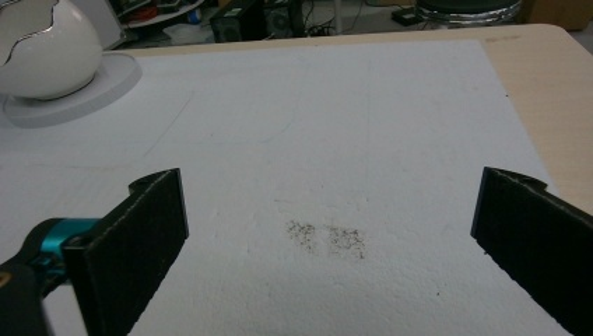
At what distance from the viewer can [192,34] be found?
242.2cm

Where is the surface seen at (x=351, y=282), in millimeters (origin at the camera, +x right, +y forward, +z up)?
(32, 173, -65)

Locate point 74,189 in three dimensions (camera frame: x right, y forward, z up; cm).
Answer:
(-19.4, 26.5, -1.8)

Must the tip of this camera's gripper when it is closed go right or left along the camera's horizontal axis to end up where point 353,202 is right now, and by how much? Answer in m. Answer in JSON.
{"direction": "right", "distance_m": 0.031}

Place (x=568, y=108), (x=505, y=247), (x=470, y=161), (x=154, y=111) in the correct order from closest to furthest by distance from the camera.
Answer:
1. (x=505, y=247)
2. (x=470, y=161)
3. (x=568, y=108)
4. (x=154, y=111)

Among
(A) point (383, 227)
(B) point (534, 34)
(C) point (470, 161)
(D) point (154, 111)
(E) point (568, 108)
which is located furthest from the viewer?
(B) point (534, 34)

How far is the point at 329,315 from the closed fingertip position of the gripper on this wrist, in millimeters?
86

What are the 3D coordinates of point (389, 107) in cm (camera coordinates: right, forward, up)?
(8.9, 28.8, 5.8)

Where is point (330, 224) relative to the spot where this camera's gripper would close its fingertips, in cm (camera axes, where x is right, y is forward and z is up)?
(1.4, 9.0, -2.9)

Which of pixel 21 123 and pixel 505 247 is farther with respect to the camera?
pixel 21 123

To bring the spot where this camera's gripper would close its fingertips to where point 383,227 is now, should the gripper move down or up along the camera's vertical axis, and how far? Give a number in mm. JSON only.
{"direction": "down", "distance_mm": 30}

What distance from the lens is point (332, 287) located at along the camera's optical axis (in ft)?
0.564

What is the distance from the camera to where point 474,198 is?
20.3 centimetres

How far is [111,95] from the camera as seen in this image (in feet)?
1.219

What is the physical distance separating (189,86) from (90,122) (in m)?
0.119

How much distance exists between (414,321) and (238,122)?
0.227 m

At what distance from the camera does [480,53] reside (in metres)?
0.340

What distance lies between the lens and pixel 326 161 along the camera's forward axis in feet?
0.806

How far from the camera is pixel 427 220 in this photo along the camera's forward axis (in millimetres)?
195

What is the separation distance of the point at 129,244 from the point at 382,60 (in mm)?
349

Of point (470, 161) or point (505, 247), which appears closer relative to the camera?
point (505, 247)

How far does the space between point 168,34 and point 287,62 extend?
2.550 m

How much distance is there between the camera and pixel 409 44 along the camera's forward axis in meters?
0.375

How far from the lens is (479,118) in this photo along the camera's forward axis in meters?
0.262

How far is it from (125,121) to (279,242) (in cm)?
24.9

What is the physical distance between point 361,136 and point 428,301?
0.143m
